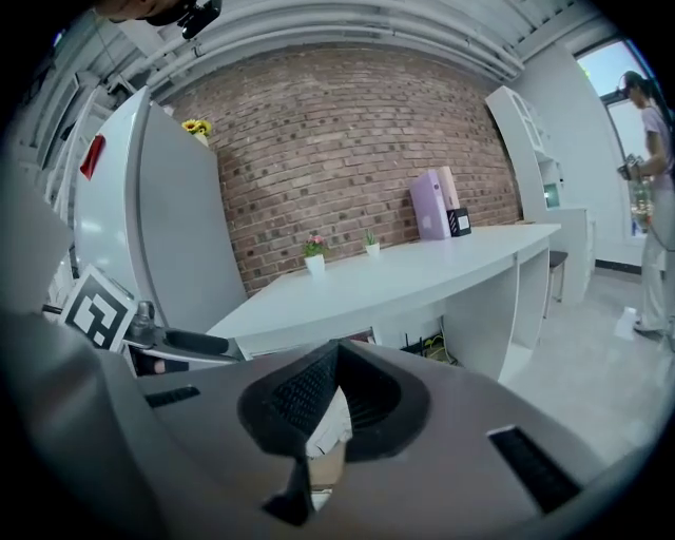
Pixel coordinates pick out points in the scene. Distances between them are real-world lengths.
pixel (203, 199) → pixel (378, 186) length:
889mm
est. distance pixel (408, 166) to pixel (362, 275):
827mm
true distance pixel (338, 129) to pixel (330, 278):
883mm
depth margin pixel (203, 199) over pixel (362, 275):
110mm
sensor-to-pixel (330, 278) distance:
501mm
